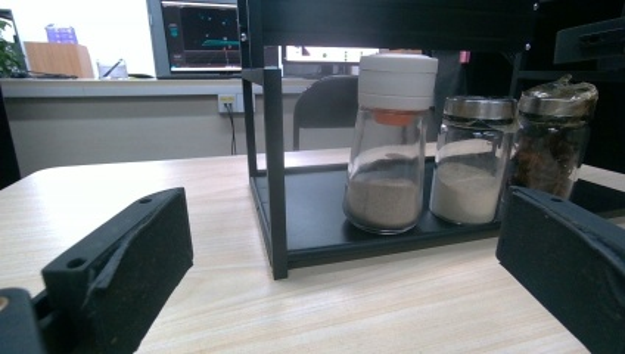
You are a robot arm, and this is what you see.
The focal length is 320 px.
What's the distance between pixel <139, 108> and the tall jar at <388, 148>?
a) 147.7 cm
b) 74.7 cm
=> a)
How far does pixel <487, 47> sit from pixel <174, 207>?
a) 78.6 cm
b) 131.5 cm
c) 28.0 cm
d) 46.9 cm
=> d)
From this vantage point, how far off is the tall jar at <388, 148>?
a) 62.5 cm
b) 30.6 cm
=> b)
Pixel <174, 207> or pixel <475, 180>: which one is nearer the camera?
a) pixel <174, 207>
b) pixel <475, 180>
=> a)
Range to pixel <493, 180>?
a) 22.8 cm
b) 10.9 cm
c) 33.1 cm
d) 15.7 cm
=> c)
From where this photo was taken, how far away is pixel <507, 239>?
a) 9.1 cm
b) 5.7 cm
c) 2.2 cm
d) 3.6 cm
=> a)
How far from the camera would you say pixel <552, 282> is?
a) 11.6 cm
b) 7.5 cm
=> b)
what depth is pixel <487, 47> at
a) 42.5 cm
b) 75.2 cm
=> a)
